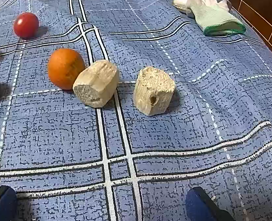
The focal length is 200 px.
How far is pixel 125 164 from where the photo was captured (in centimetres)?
11.3

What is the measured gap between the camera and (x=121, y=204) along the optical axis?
9.7 cm

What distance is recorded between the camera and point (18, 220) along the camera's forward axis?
8.3 cm

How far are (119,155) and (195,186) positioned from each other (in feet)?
0.158

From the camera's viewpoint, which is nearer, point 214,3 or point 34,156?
point 34,156

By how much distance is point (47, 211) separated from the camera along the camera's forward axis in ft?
0.295

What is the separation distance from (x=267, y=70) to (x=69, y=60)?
0.706ft

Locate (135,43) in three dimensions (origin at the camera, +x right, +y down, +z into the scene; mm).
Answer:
(1, -69, 202)

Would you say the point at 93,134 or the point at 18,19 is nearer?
the point at 93,134

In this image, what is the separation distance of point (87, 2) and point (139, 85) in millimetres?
206

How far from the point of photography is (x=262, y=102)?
17.0cm

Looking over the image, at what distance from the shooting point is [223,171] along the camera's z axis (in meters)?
0.118

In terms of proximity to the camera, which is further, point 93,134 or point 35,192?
point 93,134

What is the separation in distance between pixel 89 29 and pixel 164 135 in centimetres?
12.8

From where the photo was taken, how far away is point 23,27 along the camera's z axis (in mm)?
182

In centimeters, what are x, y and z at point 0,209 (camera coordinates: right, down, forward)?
(-6.1, 4.6, 7.0)

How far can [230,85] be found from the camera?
0.151 m
